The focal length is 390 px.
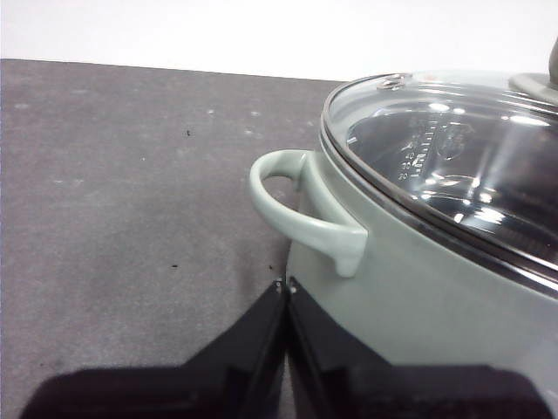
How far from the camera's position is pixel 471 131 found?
1.017ft

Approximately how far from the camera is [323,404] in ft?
0.236

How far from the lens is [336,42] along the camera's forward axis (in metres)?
0.745

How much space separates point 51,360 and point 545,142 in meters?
0.369

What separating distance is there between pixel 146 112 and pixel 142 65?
218 millimetres

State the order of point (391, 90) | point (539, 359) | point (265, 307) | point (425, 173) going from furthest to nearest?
point (425, 173)
point (391, 90)
point (539, 359)
point (265, 307)

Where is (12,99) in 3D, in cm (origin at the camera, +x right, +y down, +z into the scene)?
(-36.4, -14.7, 52.9)

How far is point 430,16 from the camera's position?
740mm

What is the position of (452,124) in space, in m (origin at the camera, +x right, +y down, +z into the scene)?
(0.128, -0.066, 0.305)

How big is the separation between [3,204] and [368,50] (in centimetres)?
65.4

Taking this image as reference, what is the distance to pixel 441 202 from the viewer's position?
331 mm

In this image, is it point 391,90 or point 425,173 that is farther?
point 425,173

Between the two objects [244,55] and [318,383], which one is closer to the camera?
[318,383]

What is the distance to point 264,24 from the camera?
708 millimetres

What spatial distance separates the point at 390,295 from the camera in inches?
6.93

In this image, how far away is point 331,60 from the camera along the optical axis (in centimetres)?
76.3

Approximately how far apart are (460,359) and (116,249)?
0.259 metres

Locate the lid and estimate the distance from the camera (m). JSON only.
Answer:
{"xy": [453, 165], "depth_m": 0.326}
